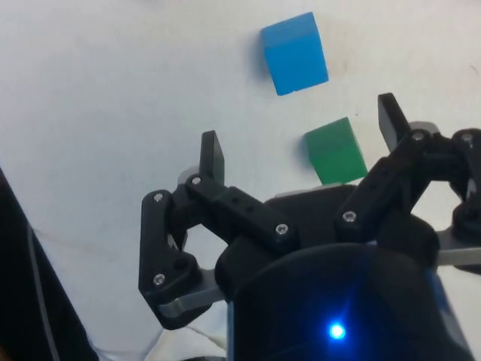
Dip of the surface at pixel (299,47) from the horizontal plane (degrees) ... 4°
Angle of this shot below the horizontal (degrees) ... 52°
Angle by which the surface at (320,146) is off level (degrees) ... 83°
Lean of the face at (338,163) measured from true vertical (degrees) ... 68°
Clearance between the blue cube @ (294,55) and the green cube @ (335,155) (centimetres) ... 7.9 cm
